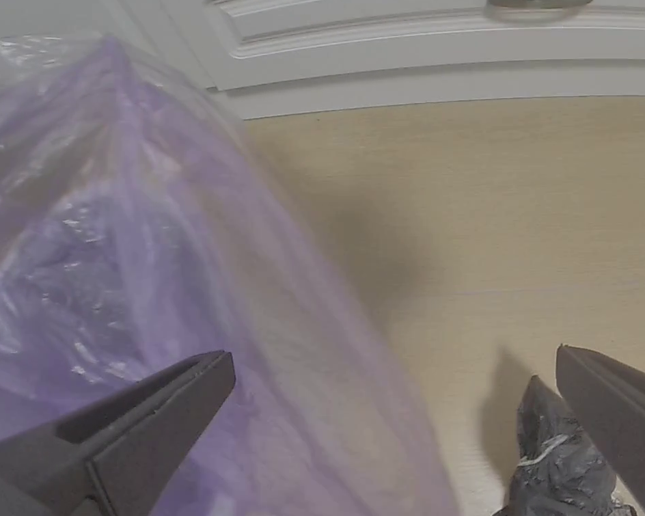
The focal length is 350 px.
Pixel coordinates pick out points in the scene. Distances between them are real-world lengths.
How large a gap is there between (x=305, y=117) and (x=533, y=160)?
320 millimetres

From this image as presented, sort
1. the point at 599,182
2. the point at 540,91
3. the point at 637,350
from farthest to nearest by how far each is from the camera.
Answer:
the point at 540,91
the point at 599,182
the point at 637,350

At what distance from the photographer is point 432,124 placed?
16.55 inches

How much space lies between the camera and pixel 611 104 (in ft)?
1.132

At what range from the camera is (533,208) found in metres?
0.346

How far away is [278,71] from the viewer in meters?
0.398

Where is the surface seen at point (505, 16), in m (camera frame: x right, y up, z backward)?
(0.183, 0.240, -0.273)

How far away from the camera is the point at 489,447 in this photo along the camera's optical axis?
0.294 meters

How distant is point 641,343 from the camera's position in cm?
26.7

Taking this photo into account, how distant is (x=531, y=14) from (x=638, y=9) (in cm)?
12.4

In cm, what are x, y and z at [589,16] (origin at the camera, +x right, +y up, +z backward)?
(27.2, 23.9, -24.2)

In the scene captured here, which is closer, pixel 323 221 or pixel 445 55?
pixel 445 55

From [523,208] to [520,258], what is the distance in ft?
0.198

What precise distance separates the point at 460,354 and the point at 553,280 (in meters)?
0.122

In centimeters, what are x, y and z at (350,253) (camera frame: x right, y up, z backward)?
(3.1, 0.5, -40.0)

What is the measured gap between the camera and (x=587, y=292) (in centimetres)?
30.2

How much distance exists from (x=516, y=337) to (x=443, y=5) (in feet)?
1.111

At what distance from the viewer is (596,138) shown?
341mm

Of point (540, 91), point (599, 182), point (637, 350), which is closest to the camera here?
point (637, 350)

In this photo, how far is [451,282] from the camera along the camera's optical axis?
35.3 cm

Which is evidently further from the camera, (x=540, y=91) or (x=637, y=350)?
(x=540, y=91)

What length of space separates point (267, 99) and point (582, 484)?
0.534m

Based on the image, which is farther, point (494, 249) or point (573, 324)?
point (494, 249)
